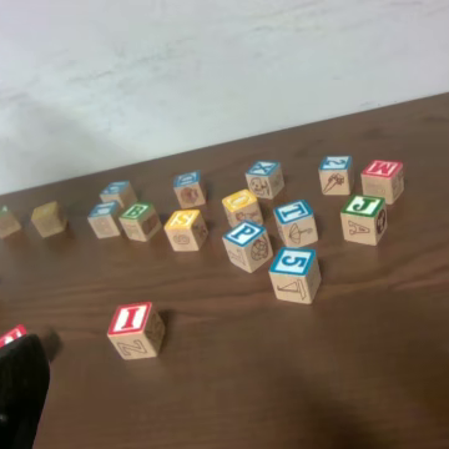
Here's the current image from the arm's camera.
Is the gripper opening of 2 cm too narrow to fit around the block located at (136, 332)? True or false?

true

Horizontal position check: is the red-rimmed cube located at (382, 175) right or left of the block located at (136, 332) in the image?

right

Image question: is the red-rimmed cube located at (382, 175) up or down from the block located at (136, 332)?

up

